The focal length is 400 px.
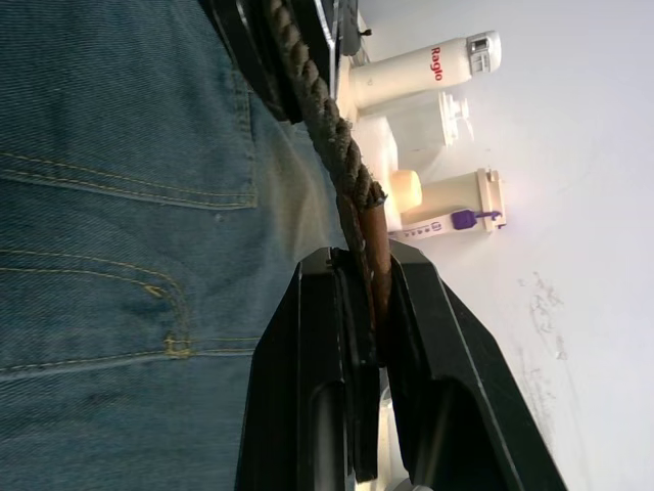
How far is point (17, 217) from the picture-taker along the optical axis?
5.68 inches

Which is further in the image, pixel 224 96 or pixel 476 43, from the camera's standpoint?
pixel 476 43

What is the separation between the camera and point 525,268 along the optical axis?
0.59 metres

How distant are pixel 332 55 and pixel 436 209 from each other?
0.52 metres

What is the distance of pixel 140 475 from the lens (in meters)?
0.18

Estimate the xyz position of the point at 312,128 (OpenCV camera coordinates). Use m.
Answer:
(-0.003, -0.022, 0.077)

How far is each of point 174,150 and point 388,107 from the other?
50.9 centimetres

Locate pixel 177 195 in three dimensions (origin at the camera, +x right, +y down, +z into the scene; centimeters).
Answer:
(-8.4, -2.5, 22.4)

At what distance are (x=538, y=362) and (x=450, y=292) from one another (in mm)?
571

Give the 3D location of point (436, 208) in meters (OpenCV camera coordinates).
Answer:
(0.158, -0.048, 0.583)

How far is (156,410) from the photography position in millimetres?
188

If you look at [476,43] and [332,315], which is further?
[476,43]

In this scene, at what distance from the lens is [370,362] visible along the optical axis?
0.07 m

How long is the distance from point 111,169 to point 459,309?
17.6 centimetres

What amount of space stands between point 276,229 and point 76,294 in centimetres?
17.1

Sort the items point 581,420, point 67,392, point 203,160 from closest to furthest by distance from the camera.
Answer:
point 67,392 → point 203,160 → point 581,420

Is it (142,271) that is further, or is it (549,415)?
(549,415)

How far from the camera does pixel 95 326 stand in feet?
0.54

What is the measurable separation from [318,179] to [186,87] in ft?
0.61

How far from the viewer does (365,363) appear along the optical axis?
0.07 metres

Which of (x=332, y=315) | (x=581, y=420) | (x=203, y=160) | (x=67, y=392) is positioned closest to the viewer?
(x=332, y=315)

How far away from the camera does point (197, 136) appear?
0.805ft

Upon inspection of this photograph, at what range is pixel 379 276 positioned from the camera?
0.07 m
